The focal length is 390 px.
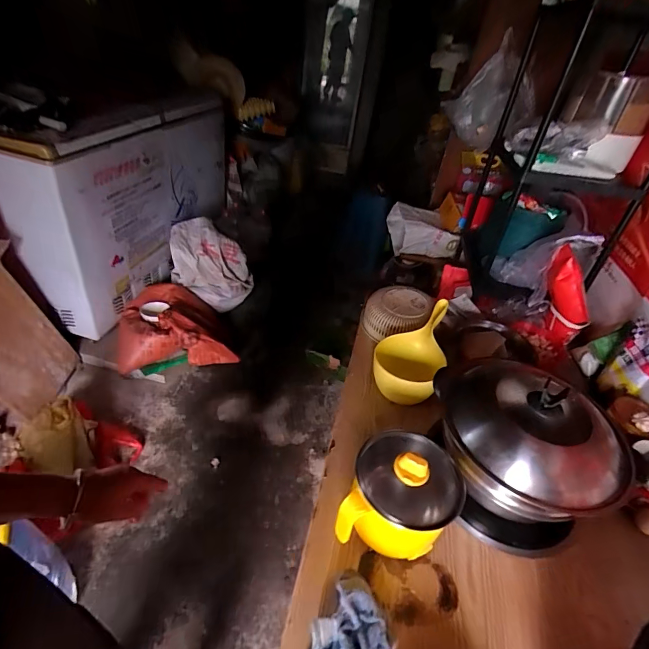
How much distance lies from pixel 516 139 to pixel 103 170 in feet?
4.57

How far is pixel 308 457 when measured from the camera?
5.065ft

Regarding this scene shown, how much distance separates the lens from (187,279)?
1908 mm

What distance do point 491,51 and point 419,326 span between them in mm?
1688

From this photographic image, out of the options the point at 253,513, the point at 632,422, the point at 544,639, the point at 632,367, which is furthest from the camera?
the point at 253,513

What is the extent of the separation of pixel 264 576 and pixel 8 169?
4.863ft

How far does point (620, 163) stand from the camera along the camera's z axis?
3.661ft

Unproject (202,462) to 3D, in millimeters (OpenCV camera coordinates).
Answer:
(-460, 522, 1459)

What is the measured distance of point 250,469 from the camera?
1479 mm

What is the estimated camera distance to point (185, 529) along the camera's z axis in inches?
50.43

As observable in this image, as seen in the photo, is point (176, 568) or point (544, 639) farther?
point (176, 568)

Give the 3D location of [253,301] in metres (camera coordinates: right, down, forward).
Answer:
(-0.395, -0.130, 2.146)

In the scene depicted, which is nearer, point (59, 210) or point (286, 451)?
point (59, 210)

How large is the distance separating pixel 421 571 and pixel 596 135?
3.739 feet

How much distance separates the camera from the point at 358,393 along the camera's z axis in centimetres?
93.7

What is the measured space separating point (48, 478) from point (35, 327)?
4.210 ft

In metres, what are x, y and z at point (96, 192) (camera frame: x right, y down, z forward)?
(-0.841, -0.486, 1.424)

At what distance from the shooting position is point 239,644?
3.497 feet

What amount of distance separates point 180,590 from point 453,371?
103.7 centimetres

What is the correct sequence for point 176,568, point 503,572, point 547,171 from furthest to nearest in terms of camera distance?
point 176,568 → point 547,171 → point 503,572

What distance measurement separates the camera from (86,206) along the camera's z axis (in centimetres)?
139.7

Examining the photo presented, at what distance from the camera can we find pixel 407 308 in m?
1.10

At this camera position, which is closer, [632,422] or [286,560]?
[632,422]
